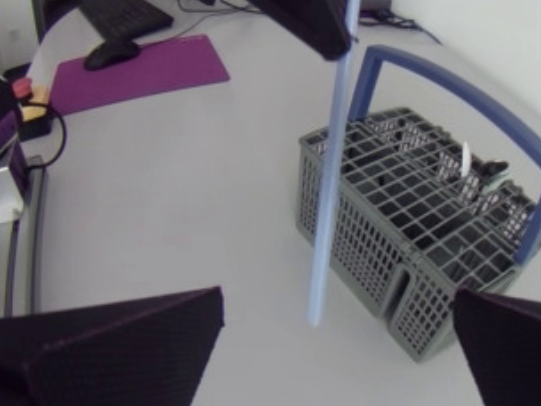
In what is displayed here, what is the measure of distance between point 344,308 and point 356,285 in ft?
0.09

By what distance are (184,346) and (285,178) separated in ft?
1.45

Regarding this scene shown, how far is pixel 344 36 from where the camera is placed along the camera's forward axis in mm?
138

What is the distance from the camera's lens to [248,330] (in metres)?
0.37

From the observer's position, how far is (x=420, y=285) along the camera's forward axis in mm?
294

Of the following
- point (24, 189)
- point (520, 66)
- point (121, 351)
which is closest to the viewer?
point (121, 351)

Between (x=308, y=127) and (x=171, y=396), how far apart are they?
21.93 inches

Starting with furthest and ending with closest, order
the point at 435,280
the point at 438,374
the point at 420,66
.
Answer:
the point at 438,374, the point at 420,66, the point at 435,280

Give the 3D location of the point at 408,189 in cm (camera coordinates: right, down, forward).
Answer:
(11.6, -1.1, 32.9)

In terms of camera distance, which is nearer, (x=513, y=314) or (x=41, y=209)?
(x=513, y=314)

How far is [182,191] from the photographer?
0.50m

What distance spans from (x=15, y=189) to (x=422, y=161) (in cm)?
44.7

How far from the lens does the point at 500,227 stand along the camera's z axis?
29.5cm

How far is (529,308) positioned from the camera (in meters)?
0.07

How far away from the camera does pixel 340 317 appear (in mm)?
376

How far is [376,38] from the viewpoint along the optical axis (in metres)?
0.90

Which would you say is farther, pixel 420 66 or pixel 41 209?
pixel 41 209

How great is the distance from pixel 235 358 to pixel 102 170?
0.33 metres

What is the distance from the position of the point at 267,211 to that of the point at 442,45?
2.403 ft

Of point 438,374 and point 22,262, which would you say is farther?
point 22,262

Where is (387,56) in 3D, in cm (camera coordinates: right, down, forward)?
(9.8, -12.8, 32.5)

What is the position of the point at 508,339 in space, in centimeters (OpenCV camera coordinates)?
(4.8, 2.9, 7.0)

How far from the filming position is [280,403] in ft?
1.04
